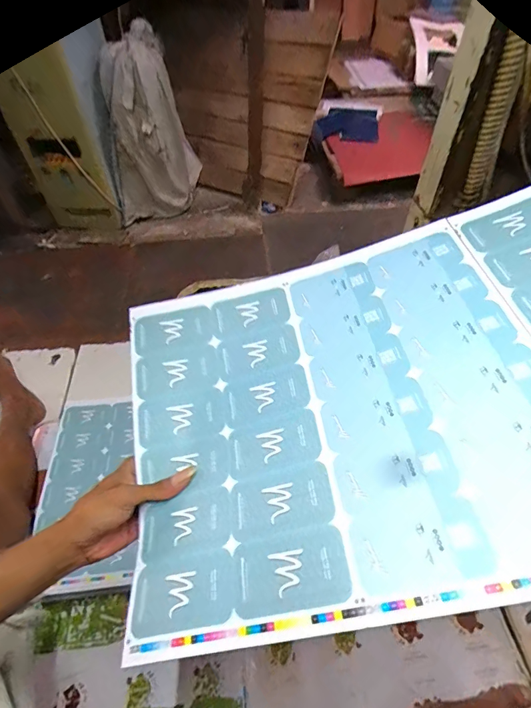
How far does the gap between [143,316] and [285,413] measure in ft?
0.727

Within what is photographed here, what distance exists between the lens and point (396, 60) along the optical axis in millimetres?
2182

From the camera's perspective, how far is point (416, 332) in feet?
1.248

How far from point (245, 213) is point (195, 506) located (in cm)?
136.8

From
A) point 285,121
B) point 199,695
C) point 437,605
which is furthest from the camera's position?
point 285,121

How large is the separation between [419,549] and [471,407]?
0.401 ft

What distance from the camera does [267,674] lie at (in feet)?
1.956

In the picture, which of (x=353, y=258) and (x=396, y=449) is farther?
(x=353, y=258)

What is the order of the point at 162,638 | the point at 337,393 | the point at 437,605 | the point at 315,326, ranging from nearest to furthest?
1. the point at 437,605
2. the point at 162,638
3. the point at 337,393
4. the point at 315,326

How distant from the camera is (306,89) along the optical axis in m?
1.436

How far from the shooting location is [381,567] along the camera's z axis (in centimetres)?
28.1

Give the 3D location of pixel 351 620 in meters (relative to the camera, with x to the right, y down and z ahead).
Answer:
(0.060, 0.188, 0.271)

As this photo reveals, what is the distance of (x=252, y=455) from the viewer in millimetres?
377

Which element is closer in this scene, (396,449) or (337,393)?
(396,449)

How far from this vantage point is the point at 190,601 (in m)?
0.315

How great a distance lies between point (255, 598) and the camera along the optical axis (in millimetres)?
300

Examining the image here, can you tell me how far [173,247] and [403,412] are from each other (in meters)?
1.302

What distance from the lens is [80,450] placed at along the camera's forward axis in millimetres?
776

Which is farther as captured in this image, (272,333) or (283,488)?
(272,333)

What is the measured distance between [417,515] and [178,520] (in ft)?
0.701

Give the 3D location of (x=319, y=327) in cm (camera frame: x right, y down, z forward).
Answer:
(6.1, -2.9, 42.9)

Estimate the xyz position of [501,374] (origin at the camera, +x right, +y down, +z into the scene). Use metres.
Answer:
(0.201, 0.017, 0.326)

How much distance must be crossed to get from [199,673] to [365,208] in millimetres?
1649
